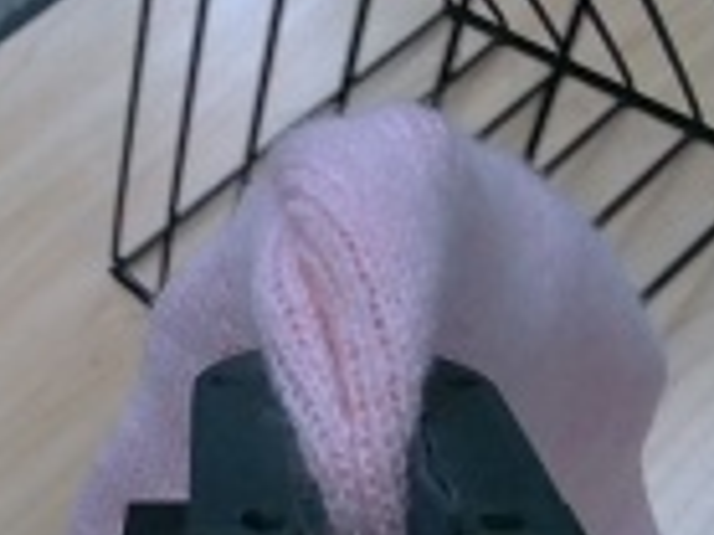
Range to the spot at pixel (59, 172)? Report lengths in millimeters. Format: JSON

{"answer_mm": 467}

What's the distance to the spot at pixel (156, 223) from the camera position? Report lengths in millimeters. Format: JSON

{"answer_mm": 441}

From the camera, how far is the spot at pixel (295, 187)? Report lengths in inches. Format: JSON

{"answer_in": 4.5}

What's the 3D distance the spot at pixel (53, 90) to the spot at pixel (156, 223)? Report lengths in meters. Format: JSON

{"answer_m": 0.106}

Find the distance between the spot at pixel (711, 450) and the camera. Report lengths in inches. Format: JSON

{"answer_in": 13.8}

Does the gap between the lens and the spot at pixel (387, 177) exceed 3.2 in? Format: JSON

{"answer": true}

